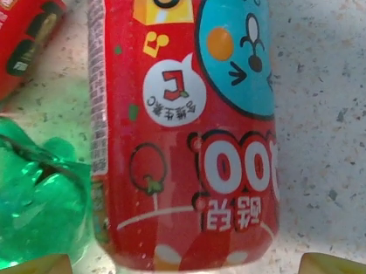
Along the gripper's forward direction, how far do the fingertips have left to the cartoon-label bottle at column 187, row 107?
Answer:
14 mm forward.
